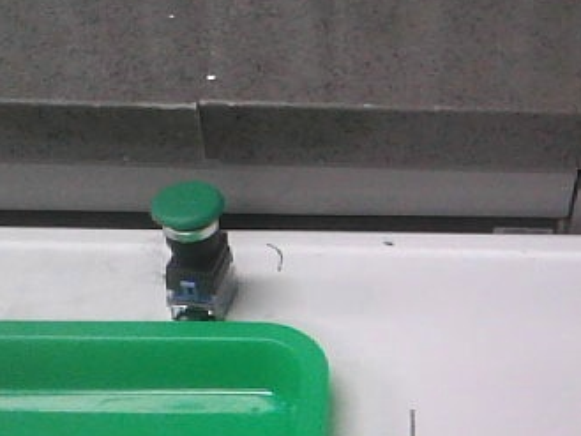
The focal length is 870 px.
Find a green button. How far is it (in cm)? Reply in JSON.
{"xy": [186, 207], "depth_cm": 45.8}
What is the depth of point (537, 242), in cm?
56.0
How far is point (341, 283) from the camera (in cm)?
52.9
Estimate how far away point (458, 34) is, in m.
0.572
